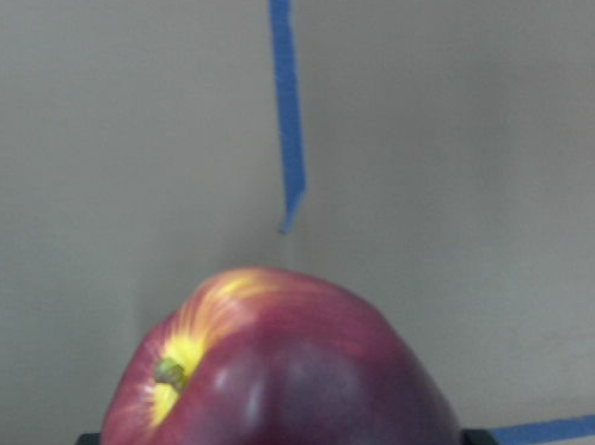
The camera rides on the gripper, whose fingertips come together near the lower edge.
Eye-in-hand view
- fingertip-to-red apple distance: 4.7 centimetres.
